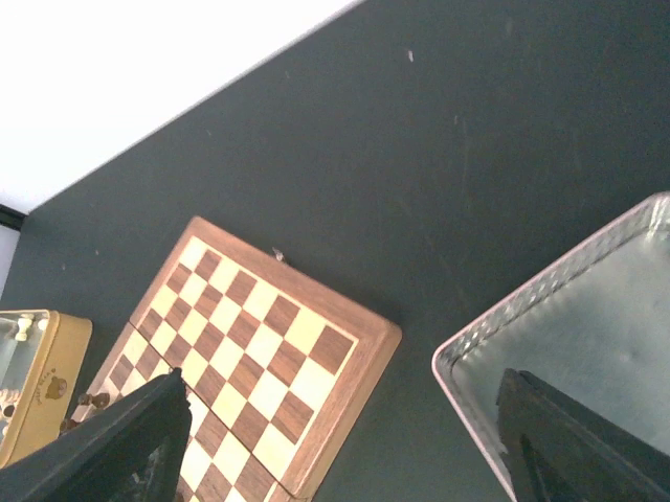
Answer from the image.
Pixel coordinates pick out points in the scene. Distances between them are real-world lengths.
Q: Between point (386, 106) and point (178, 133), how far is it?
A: around 35.4 centimetres
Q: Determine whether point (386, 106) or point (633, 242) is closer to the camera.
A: point (633, 242)
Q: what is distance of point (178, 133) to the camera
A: around 62.5 centimetres
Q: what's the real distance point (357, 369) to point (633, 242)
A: around 20.5 centimetres
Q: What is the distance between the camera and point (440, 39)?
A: around 42.6 centimetres
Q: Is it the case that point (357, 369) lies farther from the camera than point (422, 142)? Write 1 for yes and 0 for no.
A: 0
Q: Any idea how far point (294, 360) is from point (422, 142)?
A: around 23.0 centimetres
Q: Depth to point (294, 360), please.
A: around 33.6 centimetres
